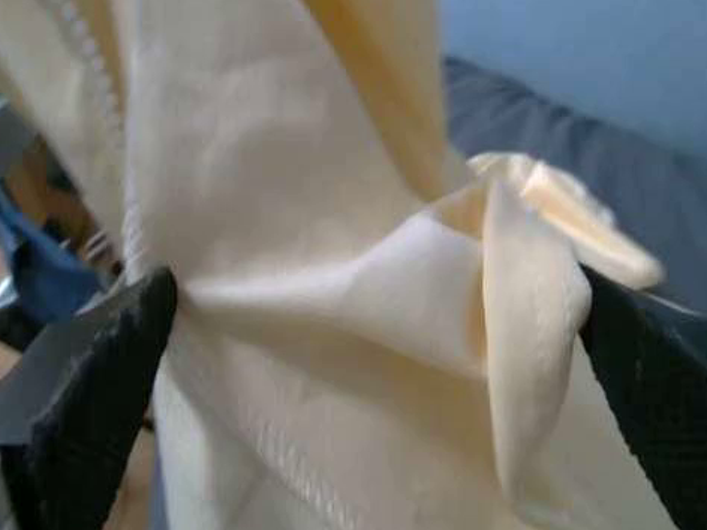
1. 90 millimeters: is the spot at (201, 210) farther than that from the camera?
yes
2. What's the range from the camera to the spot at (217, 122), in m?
~0.13 meters
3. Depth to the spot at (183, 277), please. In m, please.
~0.14 meters
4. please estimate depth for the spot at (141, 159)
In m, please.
~0.13 meters
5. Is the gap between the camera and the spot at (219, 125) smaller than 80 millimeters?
no
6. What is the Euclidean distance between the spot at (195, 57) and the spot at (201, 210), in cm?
~3 centimeters
